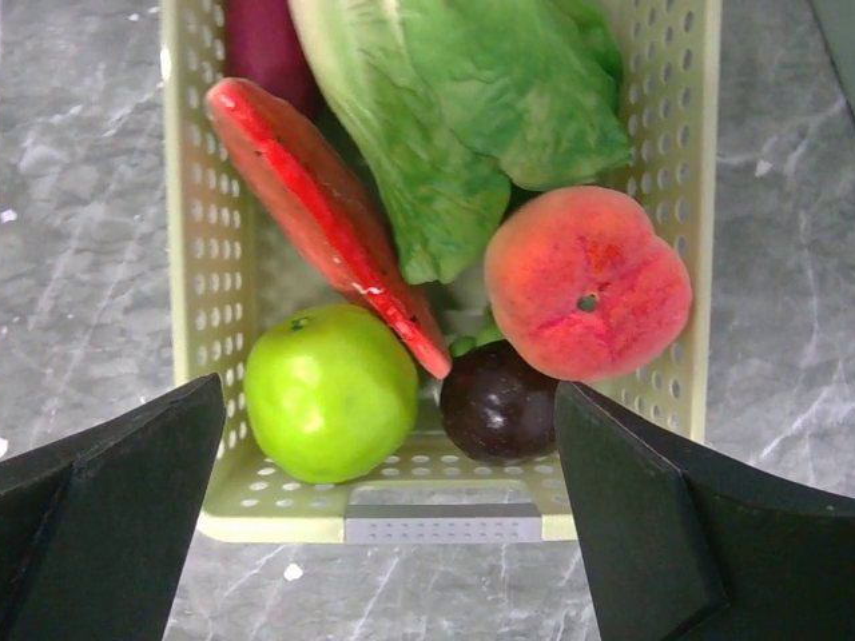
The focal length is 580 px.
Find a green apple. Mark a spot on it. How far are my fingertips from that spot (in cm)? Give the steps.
Where the fingertips would meet: pixel (388, 390), depth ≈ 14.9 cm
Green apple: pixel (331, 381), depth ≈ 23.4 cm
Ahead = object depth − fingertip depth = 23.4 − 14.9 = 8.5 cm
Right of the fingertips ≈ -2.6 cm
Down from the fingertips ≈ 0.7 cm
Straight-line distance = √(ahead² + right² + down²) = √(8.5² + (-2.6)² + 0.7²) = 8.9 cm
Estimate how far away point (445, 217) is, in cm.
23.5
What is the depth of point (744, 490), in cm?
7.4
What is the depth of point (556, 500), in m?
0.249
